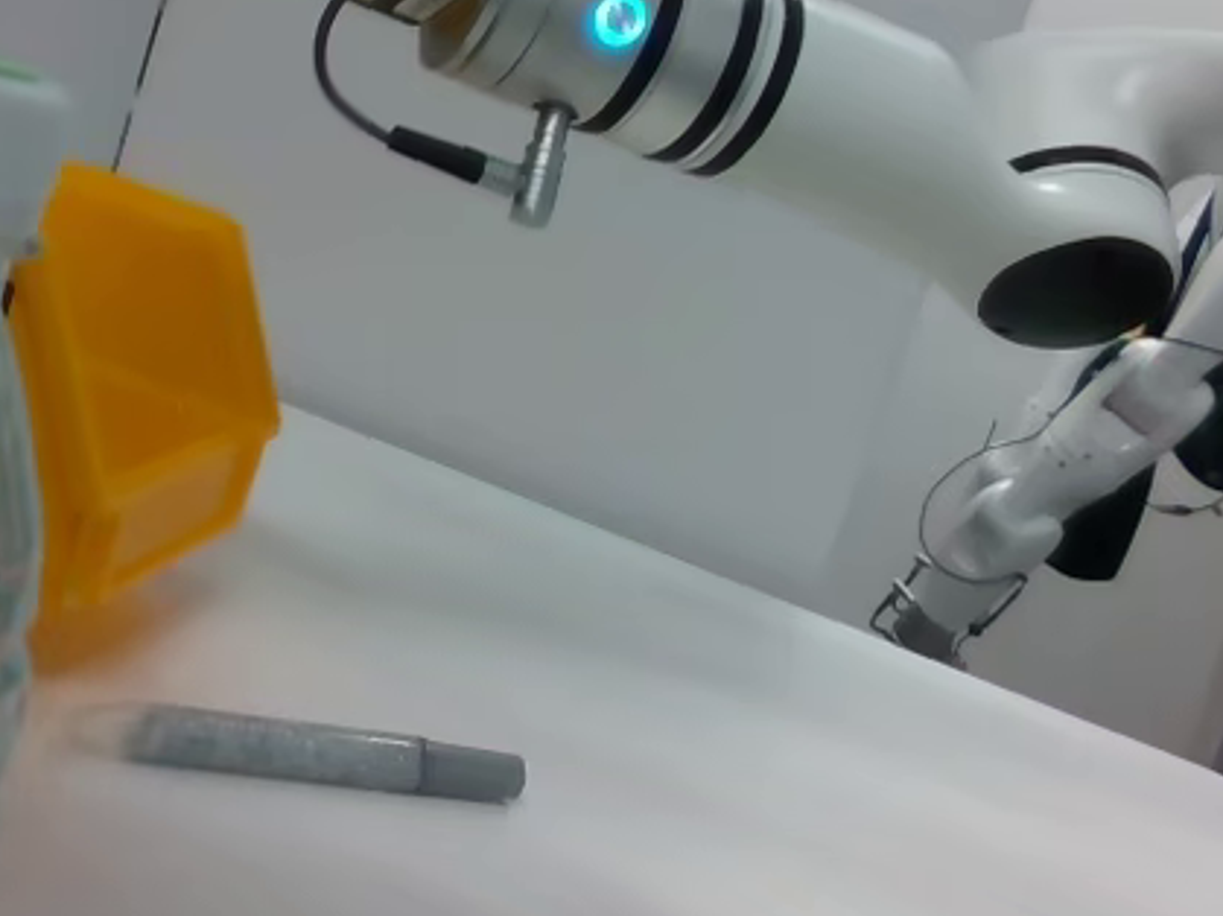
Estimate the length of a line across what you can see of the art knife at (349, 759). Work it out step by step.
True size: about 12.8 cm
Endpoints: (66, 724), (524, 781)
Size in the image = sqrt((524 - 66)^2 + (781 - 724)^2) = 462 px
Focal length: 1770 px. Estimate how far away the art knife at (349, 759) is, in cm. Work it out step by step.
Depth = focal length * true size / size in the image = 1770 * 12.8 / 462 = 49.0 cm
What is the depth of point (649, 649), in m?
0.68
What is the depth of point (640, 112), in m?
0.50
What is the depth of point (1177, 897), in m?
0.59
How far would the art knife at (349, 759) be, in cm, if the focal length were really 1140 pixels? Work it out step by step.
Depth = focal length * true size / size in the image = 1140 * 12.8 / 462 = 31.6 cm
